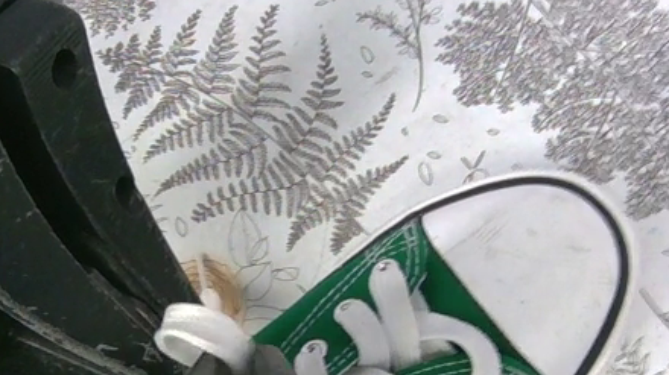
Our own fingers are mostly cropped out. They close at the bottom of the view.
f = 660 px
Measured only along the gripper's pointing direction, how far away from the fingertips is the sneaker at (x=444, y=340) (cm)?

3.7

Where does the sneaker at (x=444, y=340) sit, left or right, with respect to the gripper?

right

